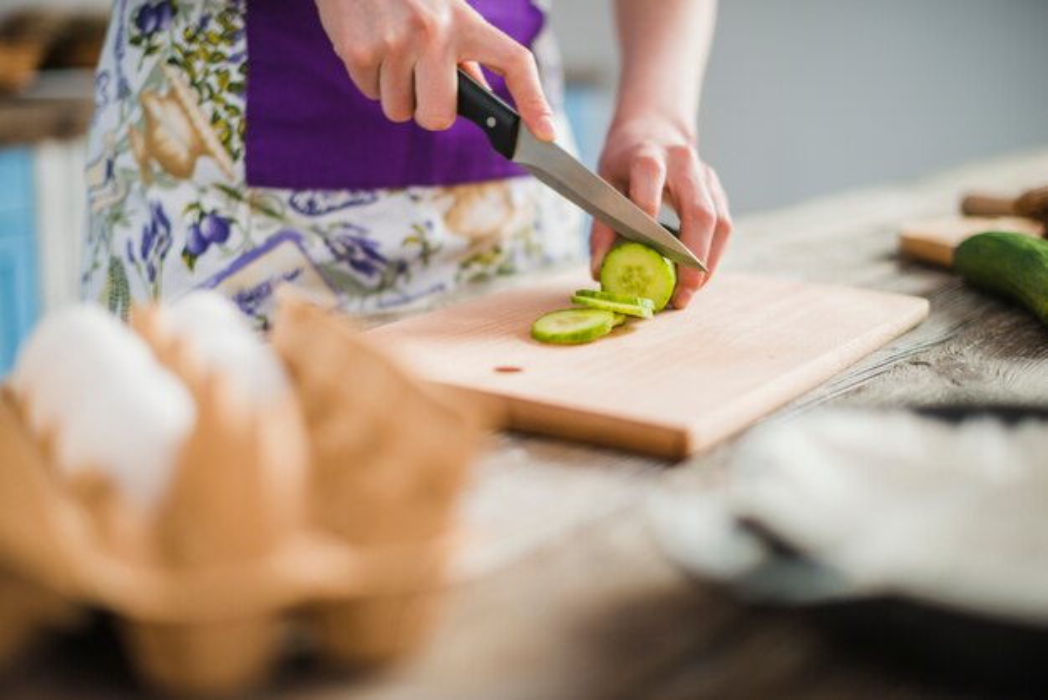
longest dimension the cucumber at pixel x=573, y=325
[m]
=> 0.047 m
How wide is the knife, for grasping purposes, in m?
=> 0.022 m
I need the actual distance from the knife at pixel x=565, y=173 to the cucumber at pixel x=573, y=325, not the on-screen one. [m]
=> 0.111 m
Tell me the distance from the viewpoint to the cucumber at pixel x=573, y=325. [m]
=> 0.978 m
